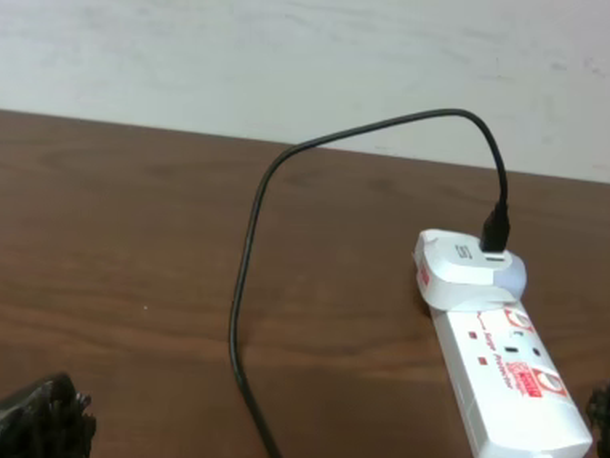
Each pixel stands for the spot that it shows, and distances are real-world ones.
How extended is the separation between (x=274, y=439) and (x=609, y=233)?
419 mm

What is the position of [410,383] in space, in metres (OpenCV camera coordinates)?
(0.065, 0.095, 0.317)

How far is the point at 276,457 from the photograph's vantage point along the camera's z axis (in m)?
0.27

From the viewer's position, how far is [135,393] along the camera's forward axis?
0.961 ft

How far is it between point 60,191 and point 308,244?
227mm

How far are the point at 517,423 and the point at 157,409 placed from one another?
0.630ft

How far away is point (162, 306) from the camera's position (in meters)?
0.35

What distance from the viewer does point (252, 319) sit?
1.158ft

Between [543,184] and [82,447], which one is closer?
[82,447]

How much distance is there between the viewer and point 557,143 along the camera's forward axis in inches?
24.36

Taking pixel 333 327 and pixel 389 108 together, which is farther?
pixel 389 108

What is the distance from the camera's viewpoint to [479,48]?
0.56 meters

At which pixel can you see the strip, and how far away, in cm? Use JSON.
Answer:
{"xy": [505, 373], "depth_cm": 29.2}

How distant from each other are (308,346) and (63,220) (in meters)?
0.24

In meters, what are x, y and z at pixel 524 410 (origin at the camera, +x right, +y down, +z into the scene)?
(0.118, 0.097, 0.271)

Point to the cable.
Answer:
(236,308)

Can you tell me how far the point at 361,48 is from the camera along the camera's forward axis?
0.56m

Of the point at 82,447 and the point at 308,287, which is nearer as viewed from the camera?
the point at 82,447

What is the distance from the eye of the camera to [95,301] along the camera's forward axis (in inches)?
13.94
